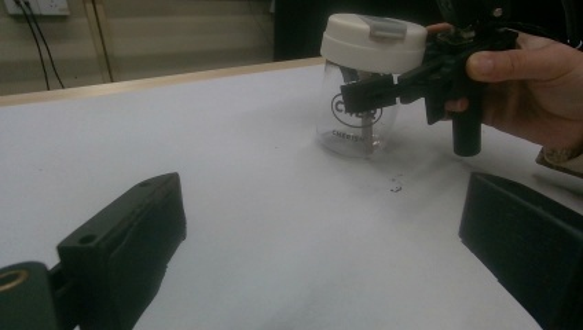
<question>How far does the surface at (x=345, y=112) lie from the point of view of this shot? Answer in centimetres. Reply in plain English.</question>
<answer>In this image, the depth of the surface at (x=345, y=112) is roughly 24.8 centimetres.</answer>
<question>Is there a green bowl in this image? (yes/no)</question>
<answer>No.</answer>
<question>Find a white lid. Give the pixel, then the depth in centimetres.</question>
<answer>(x=371, y=41), 21.0 centimetres</answer>
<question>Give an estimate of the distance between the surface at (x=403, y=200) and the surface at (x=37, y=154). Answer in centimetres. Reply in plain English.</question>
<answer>The actual distance between the surface at (x=403, y=200) and the surface at (x=37, y=154) is close to 29.9 centimetres.</answer>
